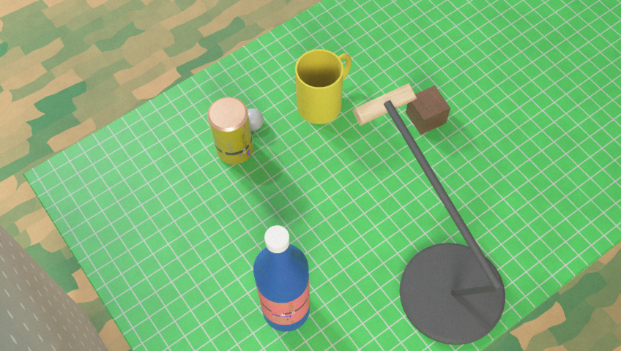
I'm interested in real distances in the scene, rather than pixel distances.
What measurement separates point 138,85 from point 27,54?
0.37 meters

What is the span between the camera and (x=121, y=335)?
6.146 ft

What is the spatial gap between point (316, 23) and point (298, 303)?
61.2cm

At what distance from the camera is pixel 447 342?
114.4cm

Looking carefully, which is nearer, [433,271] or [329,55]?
[433,271]

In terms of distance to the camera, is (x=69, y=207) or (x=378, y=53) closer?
(x=69, y=207)

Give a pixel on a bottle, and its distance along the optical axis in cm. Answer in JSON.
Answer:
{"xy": [282, 281], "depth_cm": 98.4}

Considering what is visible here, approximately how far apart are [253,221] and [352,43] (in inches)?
16.11

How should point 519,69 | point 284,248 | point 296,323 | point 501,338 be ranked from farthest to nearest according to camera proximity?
point 501,338
point 519,69
point 296,323
point 284,248

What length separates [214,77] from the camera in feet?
4.55

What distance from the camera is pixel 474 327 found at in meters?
1.15

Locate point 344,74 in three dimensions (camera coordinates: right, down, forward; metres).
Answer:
(0.061, -0.182, 1.341)

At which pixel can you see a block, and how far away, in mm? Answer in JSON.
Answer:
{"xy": [428, 110], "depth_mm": 1286}

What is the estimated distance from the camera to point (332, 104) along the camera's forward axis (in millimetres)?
1292

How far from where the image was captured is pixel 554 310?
189.3 centimetres

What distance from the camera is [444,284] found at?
1.18 meters

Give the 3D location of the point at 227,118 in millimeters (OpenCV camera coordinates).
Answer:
(-134, -92, 1202)

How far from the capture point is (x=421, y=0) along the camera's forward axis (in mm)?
1464

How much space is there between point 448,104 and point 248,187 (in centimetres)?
39.5
